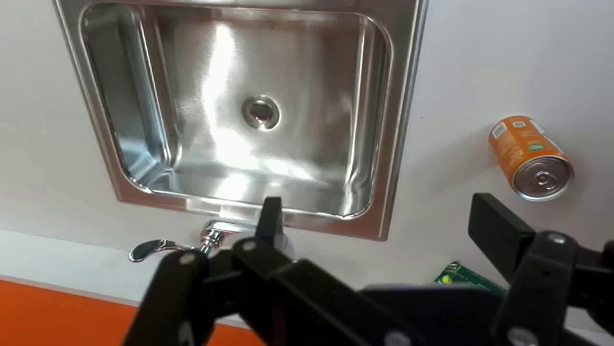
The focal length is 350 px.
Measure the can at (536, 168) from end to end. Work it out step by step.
True size ≈ 10.9 cm
Endpoints: (496, 124), (560, 195)
Size in the image = sqrt((560 - 496)^2 + (195 - 124)^2) = 96 px
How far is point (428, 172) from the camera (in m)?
0.484
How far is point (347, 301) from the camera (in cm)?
8.1
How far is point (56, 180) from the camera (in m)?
0.640
